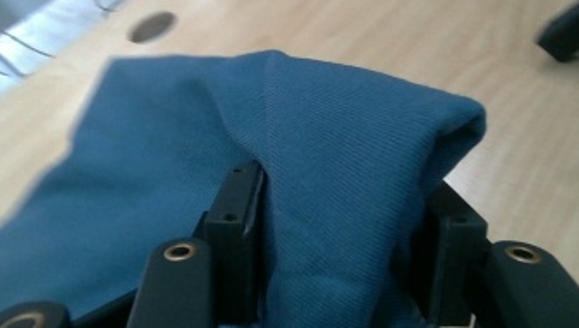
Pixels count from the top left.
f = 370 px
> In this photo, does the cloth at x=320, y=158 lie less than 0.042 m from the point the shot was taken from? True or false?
False
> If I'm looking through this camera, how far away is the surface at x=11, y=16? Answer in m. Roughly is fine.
About 1.53 m from the camera.
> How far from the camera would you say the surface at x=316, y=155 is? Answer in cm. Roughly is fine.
That's 9 cm.
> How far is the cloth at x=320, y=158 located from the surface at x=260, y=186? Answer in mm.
It's about 16 mm.
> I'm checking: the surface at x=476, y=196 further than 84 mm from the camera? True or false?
True
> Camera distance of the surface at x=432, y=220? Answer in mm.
I'd say 77 mm.
